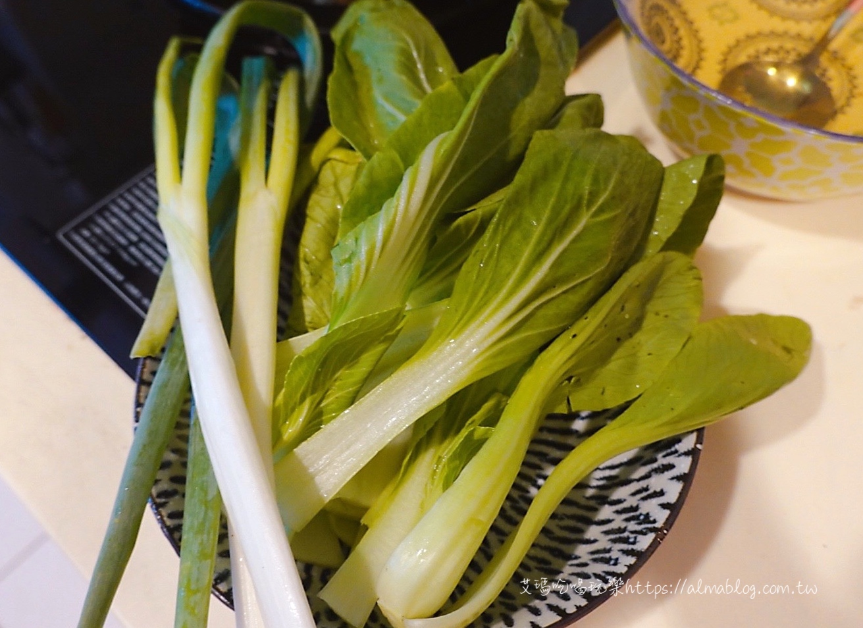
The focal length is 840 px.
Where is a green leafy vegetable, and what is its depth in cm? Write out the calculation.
Location: (497, 299)
Endpoints: (286, 523), (642, 150)
Apparent span = √((642 - 286)² + (523 - 150)²) = 516 px
Physical span ≈ 17.5 cm
Distance = focal length · physical span / apparent span = 840 · 17.5 / 516 = 28.5 cm
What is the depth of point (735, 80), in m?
0.408
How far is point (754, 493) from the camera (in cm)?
32.6
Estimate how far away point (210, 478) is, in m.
0.270
